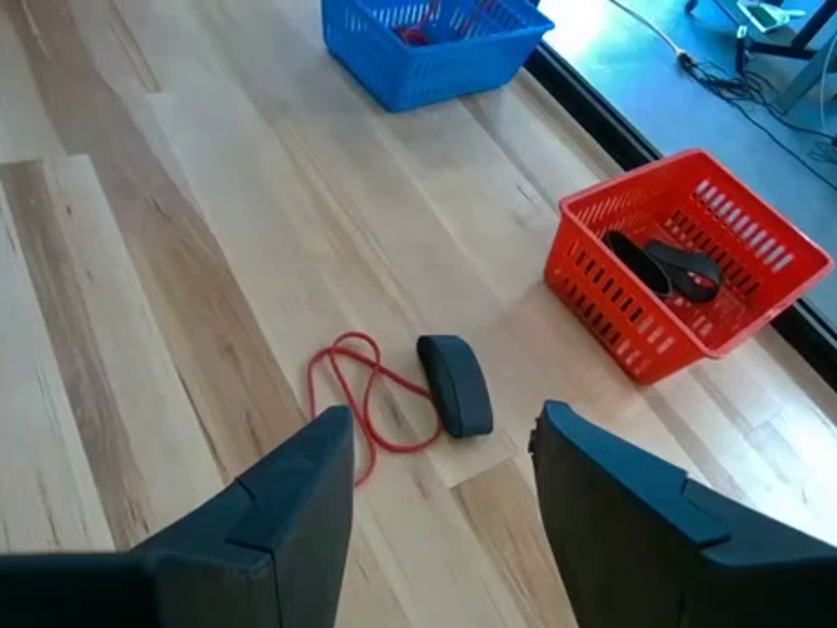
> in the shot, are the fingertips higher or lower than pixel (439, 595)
Higher.
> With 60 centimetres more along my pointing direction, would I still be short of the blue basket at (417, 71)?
Nope.
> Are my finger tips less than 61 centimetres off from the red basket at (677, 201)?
Yep.
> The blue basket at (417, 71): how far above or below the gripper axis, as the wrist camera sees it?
Up: 7.7 centimetres.
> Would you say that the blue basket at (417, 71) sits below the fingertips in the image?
Nope.
